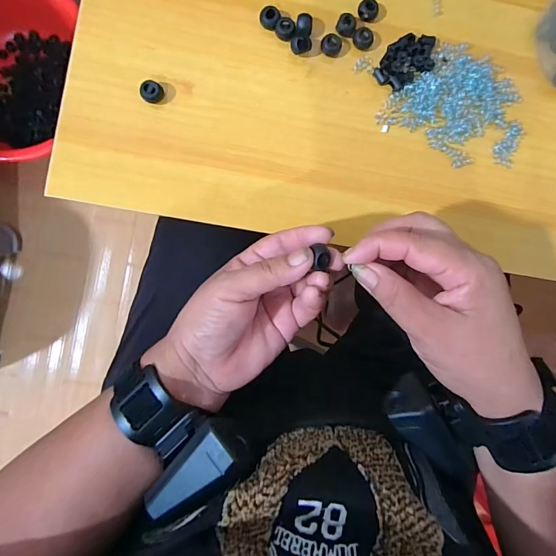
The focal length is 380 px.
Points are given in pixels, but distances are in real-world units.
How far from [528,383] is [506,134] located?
9.27 inches

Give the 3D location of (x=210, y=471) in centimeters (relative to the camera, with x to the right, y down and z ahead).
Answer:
(-3.7, 10.8, 22.9)

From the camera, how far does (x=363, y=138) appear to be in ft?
1.04

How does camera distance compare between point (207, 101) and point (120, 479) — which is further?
point (207, 101)

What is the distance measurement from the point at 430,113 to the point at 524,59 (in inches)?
4.26

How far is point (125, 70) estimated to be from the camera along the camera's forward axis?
299 mm

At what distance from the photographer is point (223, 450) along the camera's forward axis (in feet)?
0.75

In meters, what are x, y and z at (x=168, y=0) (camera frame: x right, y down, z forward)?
(-0.092, -0.236, 0.299)

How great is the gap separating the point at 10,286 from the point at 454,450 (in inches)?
35.10

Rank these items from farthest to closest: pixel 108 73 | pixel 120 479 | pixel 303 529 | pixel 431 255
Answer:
pixel 108 73, pixel 120 479, pixel 303 529, pixel 431 255

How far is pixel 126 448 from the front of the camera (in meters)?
0.25

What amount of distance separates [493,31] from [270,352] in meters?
0.34

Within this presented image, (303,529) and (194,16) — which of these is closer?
(303,529)

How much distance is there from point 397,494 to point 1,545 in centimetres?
21.6

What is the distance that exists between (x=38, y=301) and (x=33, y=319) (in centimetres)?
4.0

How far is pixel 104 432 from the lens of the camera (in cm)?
24.5

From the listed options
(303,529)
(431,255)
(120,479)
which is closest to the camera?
(431,255)

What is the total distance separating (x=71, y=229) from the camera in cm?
84.1

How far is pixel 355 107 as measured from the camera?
0.31 meters

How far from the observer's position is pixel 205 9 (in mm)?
302

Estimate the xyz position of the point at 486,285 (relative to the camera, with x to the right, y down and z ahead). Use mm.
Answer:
(112, 3, 195)

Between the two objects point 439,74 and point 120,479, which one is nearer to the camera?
point 120,479

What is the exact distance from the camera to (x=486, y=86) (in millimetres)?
307
